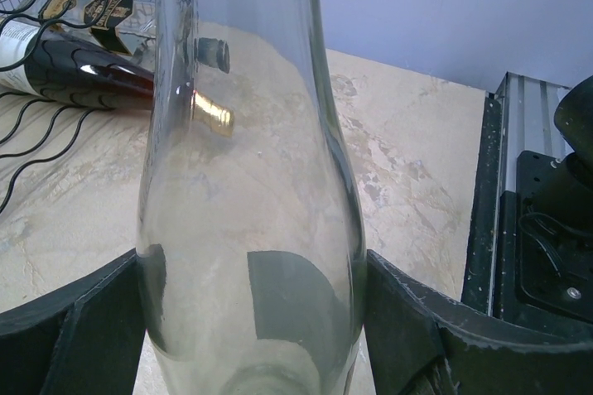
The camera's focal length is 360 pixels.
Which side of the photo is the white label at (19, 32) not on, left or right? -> right
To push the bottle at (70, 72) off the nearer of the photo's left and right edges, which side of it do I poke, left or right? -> right
